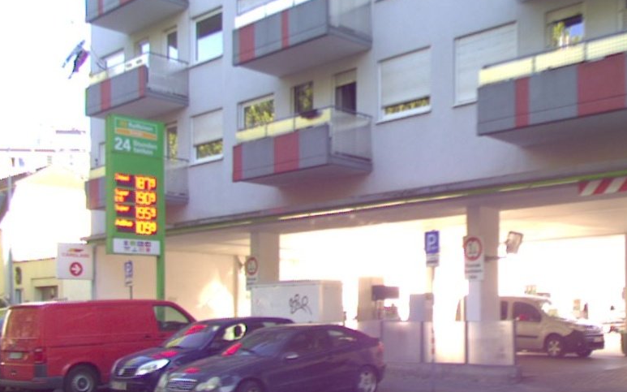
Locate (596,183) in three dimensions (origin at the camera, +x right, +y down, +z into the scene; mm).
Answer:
(5165, -245, 14431)

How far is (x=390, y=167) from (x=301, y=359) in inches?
256

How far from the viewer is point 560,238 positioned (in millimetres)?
24537

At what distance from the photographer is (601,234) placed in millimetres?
23452

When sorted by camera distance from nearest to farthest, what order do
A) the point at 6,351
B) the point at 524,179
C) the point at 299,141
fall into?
the point at 524,179 → the point at 6,351 → the point at 299,141

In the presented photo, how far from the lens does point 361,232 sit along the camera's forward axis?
23500mm

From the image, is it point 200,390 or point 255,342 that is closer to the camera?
point 200,390

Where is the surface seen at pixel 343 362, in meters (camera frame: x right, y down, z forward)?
(0.52, 2.79, 13.79)

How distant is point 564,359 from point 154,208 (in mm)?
11363

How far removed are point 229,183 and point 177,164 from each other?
2.42m

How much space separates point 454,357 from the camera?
1678 centimetres

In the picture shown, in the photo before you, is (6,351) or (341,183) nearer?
(6,351)

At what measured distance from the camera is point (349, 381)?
13.8m

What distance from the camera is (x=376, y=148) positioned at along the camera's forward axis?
18864mm

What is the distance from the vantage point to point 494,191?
16.3 metres

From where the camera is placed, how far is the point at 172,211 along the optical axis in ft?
82.1

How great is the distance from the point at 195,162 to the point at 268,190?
11.9ft

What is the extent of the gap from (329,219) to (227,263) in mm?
11989

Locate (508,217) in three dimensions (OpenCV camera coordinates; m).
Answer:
(4.86, 0.49, 19.90)

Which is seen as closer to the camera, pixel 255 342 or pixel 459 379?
pixel 255 342

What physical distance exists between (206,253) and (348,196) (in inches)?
530

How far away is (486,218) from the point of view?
17845 mm

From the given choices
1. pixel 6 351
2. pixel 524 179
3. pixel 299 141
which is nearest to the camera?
pixel 524 179
